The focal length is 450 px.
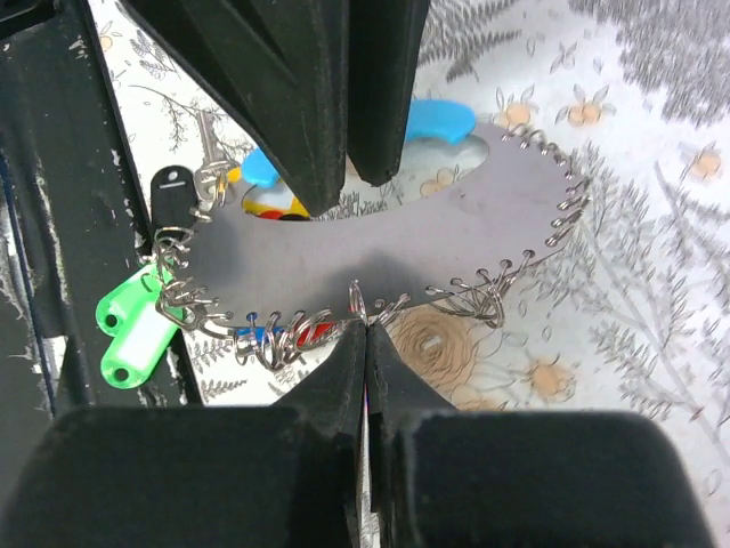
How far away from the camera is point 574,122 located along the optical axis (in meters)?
0.224

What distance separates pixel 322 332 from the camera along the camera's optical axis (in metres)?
0.165

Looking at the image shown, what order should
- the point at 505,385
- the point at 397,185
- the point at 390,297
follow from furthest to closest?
the point at 397,185, the point at 505,385, the point at 390,297

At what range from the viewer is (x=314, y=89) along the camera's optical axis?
0.104 metres

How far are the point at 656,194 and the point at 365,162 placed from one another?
15.6 cm

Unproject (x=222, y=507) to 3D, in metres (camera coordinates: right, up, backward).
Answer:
(-0.010, -0.015, -0.030)

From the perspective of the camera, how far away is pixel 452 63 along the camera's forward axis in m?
0.236

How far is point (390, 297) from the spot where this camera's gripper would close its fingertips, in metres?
0.015

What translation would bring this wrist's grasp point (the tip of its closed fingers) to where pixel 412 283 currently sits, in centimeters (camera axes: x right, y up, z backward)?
(1.5, 1.7, -0.4)

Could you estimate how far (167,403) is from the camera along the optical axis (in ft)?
0.680

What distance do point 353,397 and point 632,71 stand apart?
23.8cm

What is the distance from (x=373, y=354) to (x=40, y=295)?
200mm

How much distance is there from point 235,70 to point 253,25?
0.015m

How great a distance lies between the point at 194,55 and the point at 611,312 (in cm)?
19.4

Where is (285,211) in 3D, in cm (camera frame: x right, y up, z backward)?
(-3.9, 3.1, -20.8)

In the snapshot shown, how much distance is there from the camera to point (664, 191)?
0.700 ft

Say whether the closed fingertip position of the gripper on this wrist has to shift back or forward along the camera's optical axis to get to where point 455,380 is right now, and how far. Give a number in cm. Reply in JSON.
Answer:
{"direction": "forward", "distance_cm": 5.2}

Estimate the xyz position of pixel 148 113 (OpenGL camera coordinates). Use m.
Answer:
(-0.120, 0.090, -0.242)

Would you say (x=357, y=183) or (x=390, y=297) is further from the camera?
(x=357, y=183)

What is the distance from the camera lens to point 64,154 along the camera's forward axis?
239mm

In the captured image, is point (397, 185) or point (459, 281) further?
point (397, 185)

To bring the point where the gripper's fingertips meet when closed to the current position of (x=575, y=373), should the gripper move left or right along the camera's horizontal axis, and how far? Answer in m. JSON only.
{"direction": "right", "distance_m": 0.093}

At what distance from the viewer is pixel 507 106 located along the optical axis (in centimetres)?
22.8

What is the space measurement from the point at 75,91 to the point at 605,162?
0.938 feet

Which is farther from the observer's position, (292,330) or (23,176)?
(23,176)

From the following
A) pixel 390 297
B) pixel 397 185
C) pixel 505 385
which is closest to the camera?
pixel 390 297

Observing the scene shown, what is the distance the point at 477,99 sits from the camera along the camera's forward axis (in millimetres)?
230
